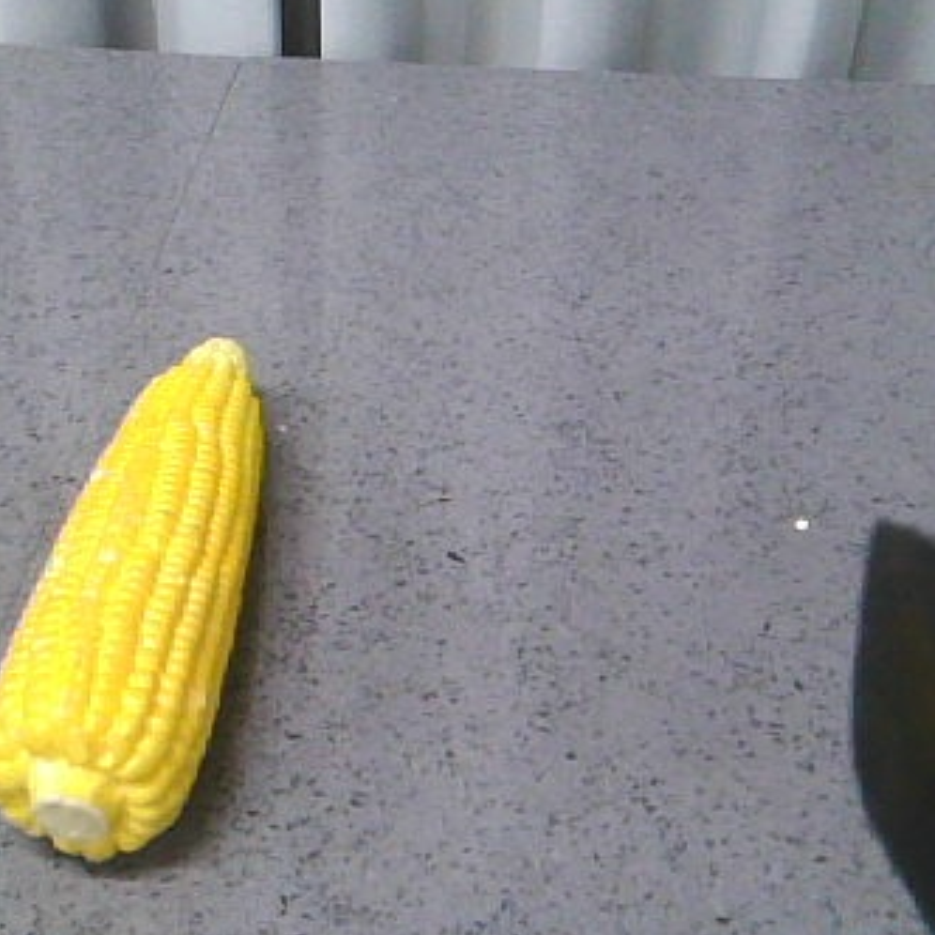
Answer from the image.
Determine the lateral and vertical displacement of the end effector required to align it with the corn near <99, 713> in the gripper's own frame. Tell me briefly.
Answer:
0.067 m left and 0.121 m down should do it.
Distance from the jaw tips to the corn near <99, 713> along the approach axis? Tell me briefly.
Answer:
0.156 m or so.
